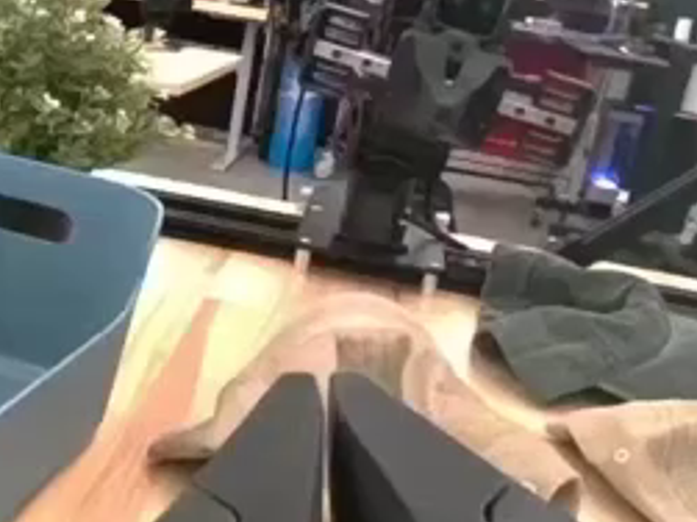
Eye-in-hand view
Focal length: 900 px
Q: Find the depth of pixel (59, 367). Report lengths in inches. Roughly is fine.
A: 14 in
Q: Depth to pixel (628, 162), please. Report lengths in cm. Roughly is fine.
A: 405 cm
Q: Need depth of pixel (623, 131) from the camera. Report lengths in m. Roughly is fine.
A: 4.03 m
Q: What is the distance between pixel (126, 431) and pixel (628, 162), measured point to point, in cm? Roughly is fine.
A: 386 cm
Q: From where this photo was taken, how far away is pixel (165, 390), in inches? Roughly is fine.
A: 20 in
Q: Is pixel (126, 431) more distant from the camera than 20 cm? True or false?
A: True
